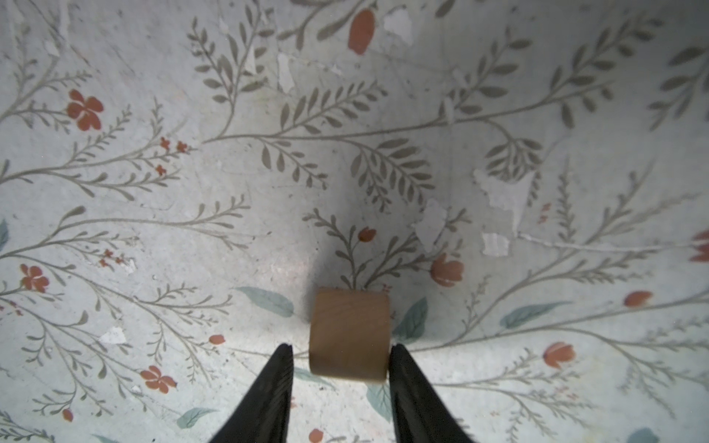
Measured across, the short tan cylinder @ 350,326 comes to 2.9 centimetres.
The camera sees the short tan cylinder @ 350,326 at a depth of 9.0 centimetres.
